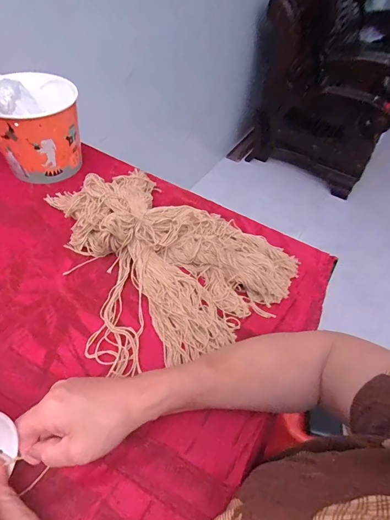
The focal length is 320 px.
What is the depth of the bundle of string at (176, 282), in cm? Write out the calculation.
Edges: (63, 273), (297, 273)
Real size ≈ 35.1 cm
Size in the image = 297 - 63 = 234 px
Distance from the camera = focal length × real size / size in the image = 320 × 35.1 / 234 = 48.0 cm
